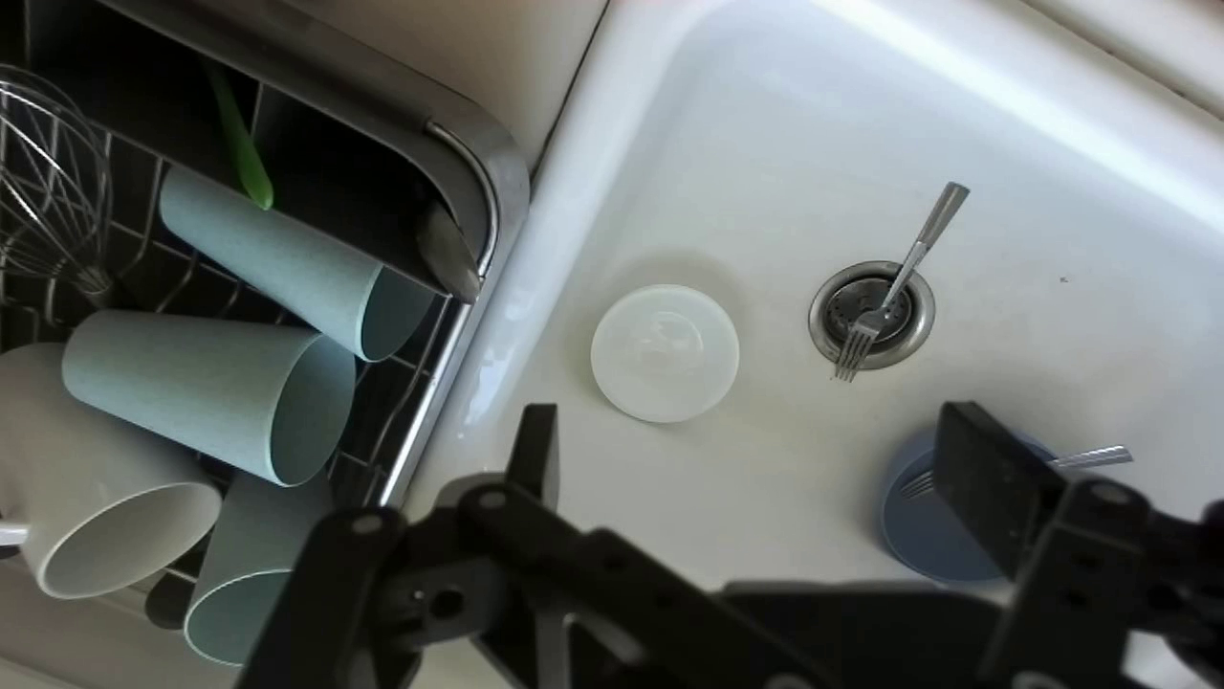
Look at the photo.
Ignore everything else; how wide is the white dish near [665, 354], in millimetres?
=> 138 millimetres
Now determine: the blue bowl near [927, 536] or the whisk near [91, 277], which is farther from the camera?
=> the blue bowl
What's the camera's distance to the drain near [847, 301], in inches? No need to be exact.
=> 26 inches
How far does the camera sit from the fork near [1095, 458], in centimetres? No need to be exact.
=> 62 centimetres
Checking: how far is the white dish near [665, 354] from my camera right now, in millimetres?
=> 655 millimetres
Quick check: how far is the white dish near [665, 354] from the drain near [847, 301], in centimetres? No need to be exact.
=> 18 centimetres
